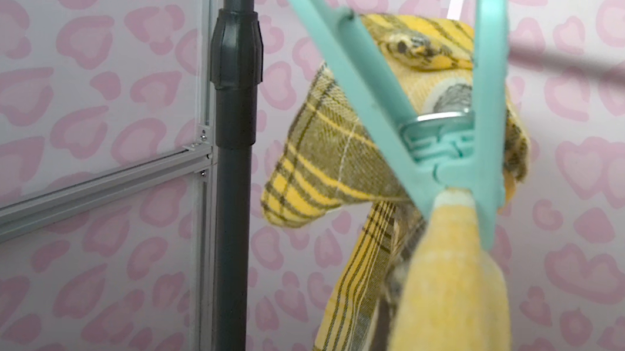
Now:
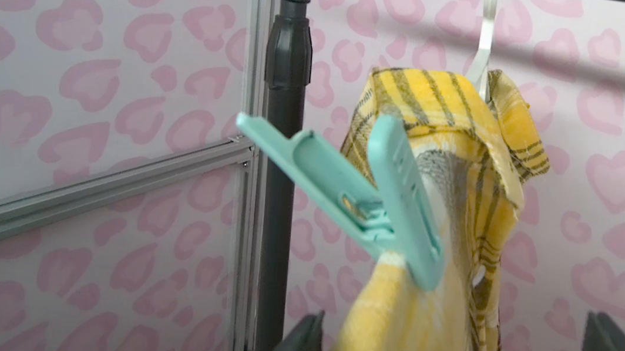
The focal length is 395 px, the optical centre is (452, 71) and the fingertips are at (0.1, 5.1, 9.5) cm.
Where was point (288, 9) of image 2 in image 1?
[233, 2]
